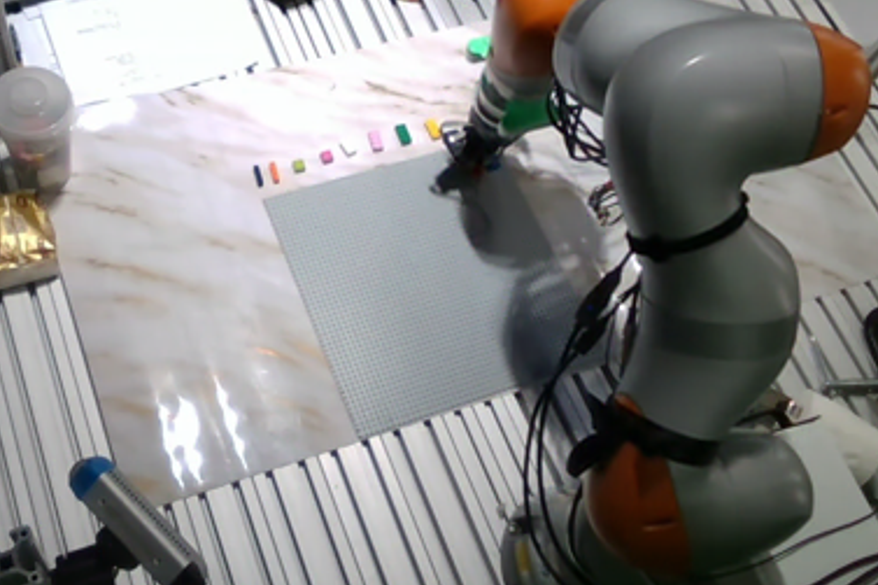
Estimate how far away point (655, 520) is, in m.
0.954
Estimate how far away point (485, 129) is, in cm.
144.9
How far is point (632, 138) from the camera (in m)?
0.864
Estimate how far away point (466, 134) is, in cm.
148.7
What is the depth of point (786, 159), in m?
0.866
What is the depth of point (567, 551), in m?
1.170
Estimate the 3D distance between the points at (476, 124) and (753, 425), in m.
0.594
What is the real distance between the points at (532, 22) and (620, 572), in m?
0.593
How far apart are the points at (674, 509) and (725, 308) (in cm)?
19.0
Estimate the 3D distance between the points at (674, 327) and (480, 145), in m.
0.623
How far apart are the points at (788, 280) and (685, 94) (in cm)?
19.8
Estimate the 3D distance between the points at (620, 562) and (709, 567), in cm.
7.8
